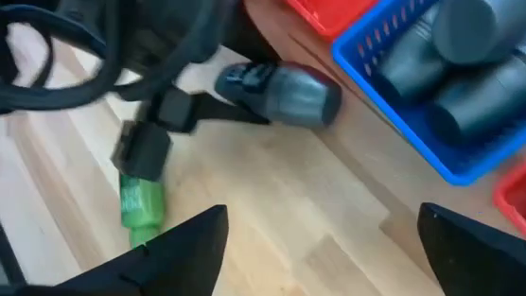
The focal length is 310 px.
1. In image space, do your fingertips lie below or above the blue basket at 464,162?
below
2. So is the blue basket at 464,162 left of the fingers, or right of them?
right
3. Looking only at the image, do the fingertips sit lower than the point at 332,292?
no
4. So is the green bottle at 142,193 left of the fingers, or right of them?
left
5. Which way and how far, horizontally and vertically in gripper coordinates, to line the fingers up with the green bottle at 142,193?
left by 14.6 cm / down by 5.5 cm
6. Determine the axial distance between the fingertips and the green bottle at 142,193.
roughly 14.0 cm
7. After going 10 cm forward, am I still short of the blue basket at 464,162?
no
